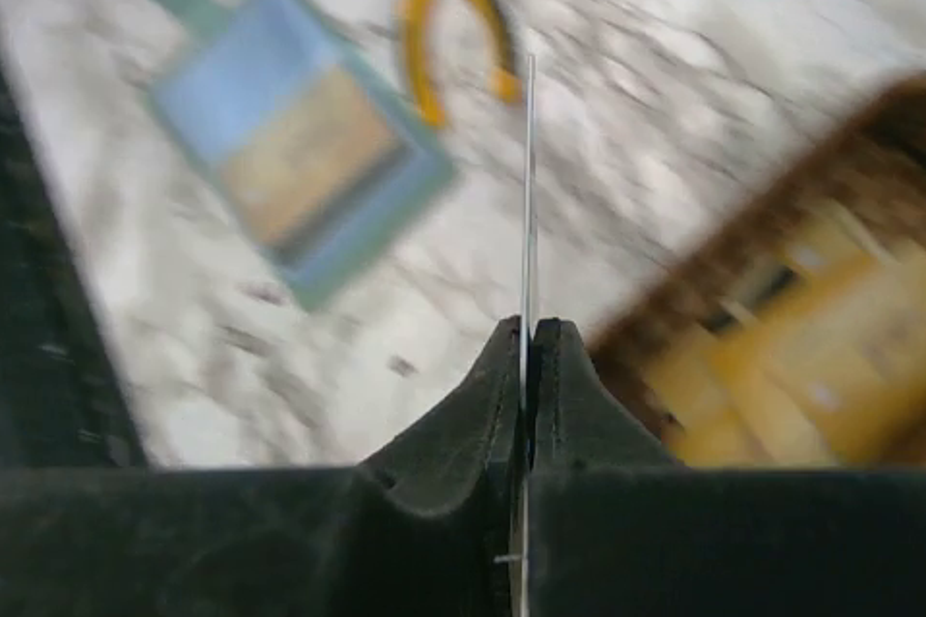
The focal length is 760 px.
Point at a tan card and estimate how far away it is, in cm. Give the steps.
Pixel: (329, 138)
Edge pixels: (241, 212), (371, 102)
Size in pixels = sqrt((371 - 241)^2 + (212 - 102)^2) = 170 px
Real size: about 8.8 cm
Depth = focal length * real size / size in pixels = 760 * 8.8 / 170 = 39.3 cm
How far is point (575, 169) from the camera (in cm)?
36.1
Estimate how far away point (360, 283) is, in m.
0.37
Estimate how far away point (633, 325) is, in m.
0.32
